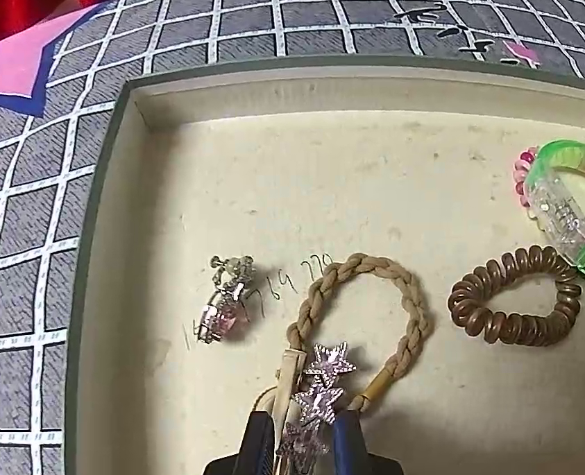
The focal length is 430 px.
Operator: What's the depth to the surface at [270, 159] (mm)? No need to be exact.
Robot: approx. 189 millimeters
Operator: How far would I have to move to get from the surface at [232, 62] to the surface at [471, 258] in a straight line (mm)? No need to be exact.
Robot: approx. 131 millimeters
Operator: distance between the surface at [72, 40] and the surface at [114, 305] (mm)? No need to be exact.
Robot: approx. 230 millimeters
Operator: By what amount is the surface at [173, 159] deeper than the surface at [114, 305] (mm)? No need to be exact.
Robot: approx. 41 millimeters
